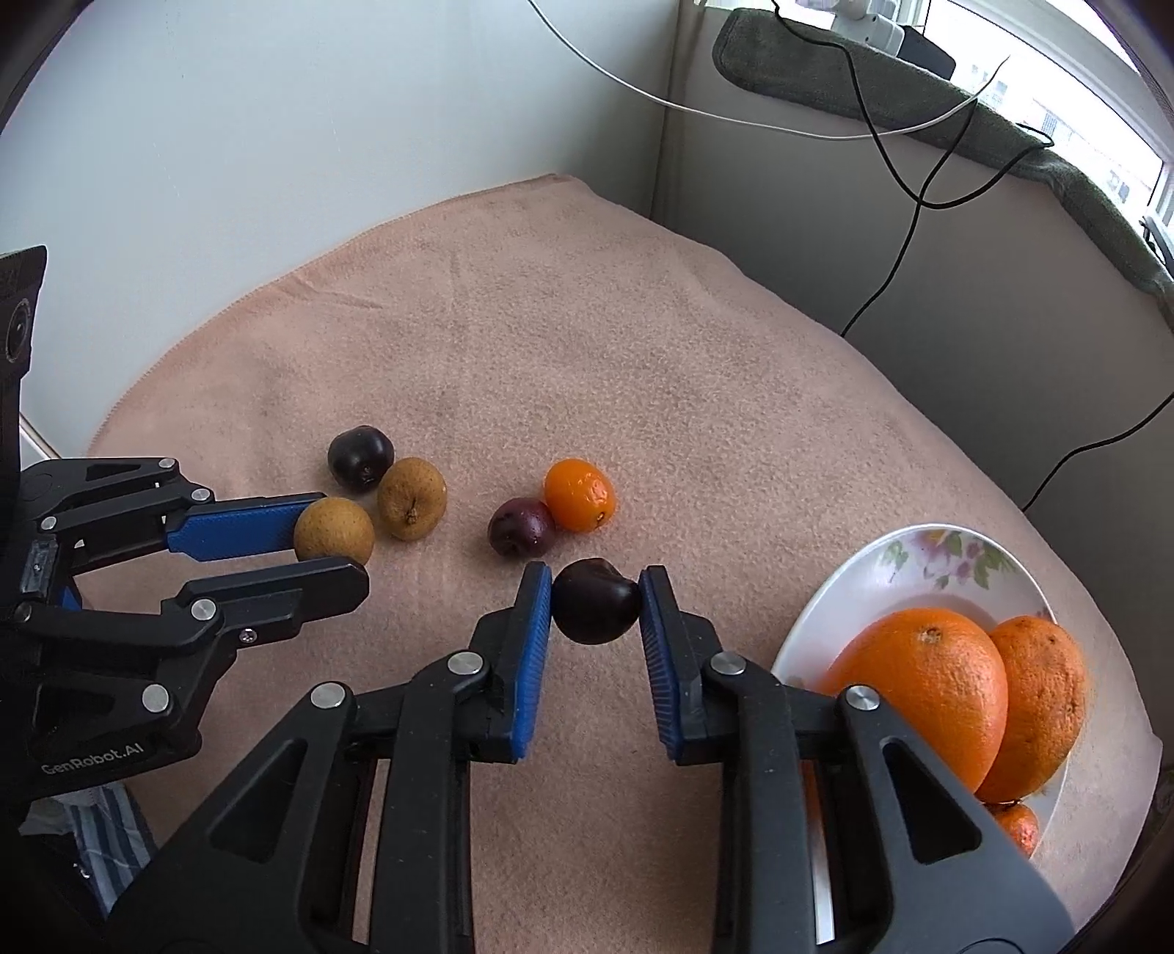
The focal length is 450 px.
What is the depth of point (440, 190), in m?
0.288
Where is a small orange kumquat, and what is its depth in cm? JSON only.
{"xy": [580, 494], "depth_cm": 15.7}
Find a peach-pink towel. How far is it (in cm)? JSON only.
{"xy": [587, 353], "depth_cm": 22.0}
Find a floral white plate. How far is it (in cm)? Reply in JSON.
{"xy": [946, 551], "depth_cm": 13.7}
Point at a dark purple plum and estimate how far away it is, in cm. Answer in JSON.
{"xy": [593, 611], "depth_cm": 11.3}
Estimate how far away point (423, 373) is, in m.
0.205
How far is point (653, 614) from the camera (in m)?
0.098
